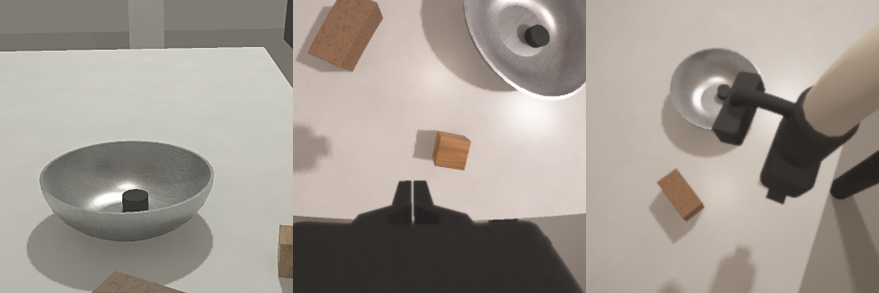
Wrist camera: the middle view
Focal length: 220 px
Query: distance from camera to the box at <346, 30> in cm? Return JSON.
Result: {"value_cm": 17.3}
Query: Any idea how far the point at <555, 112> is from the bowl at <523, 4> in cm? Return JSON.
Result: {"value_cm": 14.1}
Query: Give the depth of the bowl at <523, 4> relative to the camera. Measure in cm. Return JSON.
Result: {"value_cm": 22.6}
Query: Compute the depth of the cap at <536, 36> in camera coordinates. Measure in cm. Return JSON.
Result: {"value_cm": 22.1}
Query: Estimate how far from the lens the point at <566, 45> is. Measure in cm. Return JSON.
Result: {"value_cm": 23.2}
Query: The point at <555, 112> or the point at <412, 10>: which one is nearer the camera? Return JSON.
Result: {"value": "point at <412, 10>"}
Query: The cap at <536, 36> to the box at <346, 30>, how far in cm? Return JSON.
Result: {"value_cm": 19.9}
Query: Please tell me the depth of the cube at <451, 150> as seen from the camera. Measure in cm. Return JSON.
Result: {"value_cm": 22.8}
